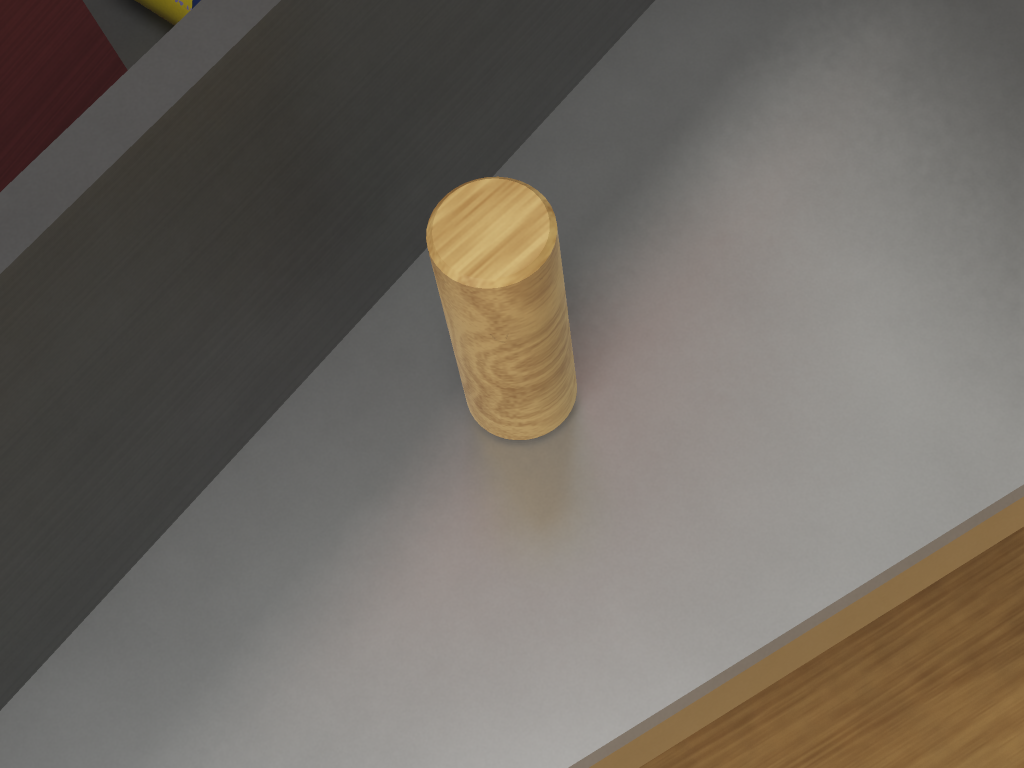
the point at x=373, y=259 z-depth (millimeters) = 433
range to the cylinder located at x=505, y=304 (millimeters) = 364
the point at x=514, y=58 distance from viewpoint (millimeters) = 435
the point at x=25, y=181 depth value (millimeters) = 326
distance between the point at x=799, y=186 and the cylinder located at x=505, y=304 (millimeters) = 122
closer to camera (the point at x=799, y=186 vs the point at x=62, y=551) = point at x=62, y=551
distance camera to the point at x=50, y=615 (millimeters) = 400
